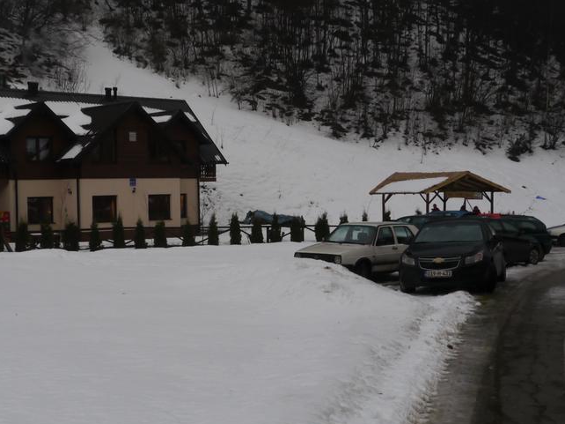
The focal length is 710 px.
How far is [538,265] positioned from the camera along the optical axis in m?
26.1

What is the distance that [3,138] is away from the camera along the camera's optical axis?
35.8 meters

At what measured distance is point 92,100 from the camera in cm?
4486

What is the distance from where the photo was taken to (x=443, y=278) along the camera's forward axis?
17.2 meters

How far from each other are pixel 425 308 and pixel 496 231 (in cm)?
1330

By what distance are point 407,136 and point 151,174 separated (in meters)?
33.2

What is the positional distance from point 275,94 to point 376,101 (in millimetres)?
10127

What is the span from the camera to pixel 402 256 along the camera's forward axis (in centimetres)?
1774

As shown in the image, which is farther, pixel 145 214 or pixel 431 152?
pixel 431 152

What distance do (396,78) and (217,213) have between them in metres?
34.6

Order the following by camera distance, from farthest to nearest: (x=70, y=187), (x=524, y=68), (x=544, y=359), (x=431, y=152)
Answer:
1. (x=524, y=68)
2. (x=431, y=152)
3. (x=70, y=187)
4. (x=544, y=359)

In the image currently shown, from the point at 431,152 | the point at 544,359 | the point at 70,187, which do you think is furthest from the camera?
the point at 431,152

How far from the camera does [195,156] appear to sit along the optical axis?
4361 cm

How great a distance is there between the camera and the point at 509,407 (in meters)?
7.96

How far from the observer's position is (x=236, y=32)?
7762cm

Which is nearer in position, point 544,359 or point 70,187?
point 544,359

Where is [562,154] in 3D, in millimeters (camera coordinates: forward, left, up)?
(68257, -25755, 5220)

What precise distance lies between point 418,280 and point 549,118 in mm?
62425

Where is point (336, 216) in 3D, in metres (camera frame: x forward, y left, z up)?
(48.78, -3.61, -0.32)

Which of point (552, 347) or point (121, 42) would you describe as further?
point (121, 42)

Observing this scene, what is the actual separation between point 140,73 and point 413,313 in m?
59.8

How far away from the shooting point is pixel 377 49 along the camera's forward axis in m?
78.7

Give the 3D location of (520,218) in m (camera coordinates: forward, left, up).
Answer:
(30.19, -9.75, -0.28)
